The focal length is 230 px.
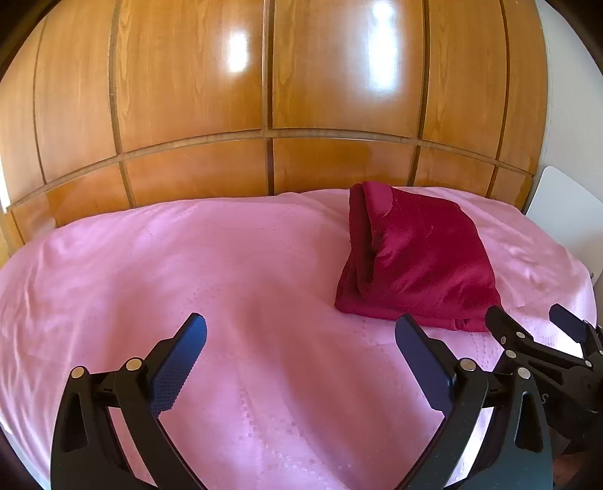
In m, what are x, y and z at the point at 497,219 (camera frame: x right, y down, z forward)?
(0.580, -0.104, 0.506)

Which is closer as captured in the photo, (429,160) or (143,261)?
(143,261)

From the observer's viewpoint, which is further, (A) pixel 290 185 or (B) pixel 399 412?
(A) pixel 290 185

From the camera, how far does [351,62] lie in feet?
1.197

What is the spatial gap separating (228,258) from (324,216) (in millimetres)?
197

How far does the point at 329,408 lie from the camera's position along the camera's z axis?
0.623ft

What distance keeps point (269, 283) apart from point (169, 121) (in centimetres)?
43.7

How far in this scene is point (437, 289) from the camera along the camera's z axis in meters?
0.228

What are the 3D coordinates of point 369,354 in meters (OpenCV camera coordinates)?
(0.075, 0.112, 0.236)

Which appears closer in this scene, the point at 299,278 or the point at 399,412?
the point at 399,412

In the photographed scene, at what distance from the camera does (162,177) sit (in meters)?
0.487

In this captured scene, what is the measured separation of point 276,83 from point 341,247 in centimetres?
37.2

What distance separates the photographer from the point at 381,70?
37.8 centimetres

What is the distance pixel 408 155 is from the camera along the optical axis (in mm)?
528

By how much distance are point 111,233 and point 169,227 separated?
167 millimetres

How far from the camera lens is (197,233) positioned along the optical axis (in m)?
0.398

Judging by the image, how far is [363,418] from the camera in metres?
0.180

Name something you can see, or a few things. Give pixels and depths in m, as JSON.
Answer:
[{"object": "pink bedspread", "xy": [211, 271], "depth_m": 0.334}, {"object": "dark red garment", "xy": [418, 259], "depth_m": 0.255}, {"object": "glossy wooden panelled wall", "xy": [263, 94], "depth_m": 0.406}]
